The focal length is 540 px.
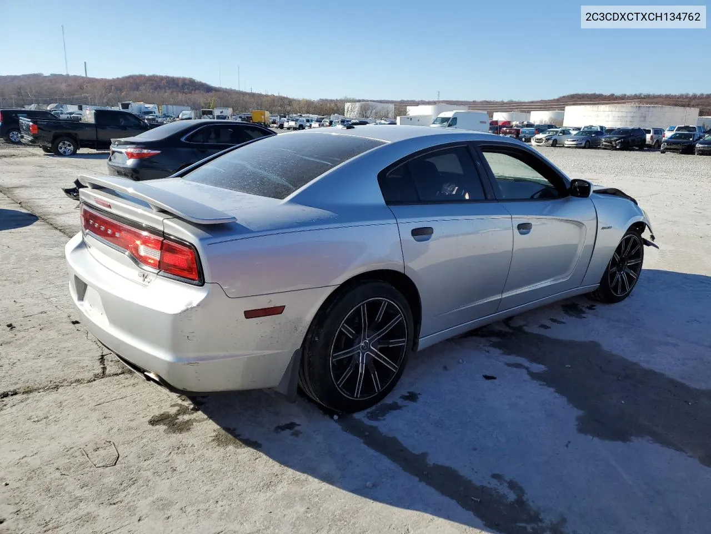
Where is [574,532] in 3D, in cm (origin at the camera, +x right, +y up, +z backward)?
(89, -108, -220)

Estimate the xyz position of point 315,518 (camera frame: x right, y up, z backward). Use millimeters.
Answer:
(-164, -1038, -2229)

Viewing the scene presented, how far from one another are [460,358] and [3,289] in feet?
13.0

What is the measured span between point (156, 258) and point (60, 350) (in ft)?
5.32

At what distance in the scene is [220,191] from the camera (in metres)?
3.13

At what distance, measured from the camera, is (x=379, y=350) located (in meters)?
3.05

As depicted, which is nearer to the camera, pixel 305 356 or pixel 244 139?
pixel 305 356

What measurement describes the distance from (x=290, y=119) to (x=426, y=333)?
7381 centimetres

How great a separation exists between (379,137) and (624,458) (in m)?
2.29

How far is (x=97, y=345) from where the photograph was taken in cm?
369

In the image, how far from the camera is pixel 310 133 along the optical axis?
12.9ft

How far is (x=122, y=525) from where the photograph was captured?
7.05 ft

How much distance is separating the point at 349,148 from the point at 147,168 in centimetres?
640

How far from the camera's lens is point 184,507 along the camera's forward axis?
7.41ft

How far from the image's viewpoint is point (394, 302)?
118 inches

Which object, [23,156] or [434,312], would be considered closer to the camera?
[434,312]

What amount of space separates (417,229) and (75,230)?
5643 millimetres

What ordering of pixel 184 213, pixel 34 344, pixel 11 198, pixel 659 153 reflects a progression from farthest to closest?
pixel 659 153 → pixel 11 198 → pixel 34 344 → pixel 184 213

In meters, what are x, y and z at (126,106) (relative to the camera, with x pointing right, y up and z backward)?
(-33.82, 23.71, -79.69)

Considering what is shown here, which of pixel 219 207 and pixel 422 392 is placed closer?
pixel 219 207

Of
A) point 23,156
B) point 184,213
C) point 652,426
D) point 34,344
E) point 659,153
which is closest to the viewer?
point 184,213

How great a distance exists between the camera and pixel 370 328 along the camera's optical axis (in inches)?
117

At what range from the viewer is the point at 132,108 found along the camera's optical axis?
78875mm
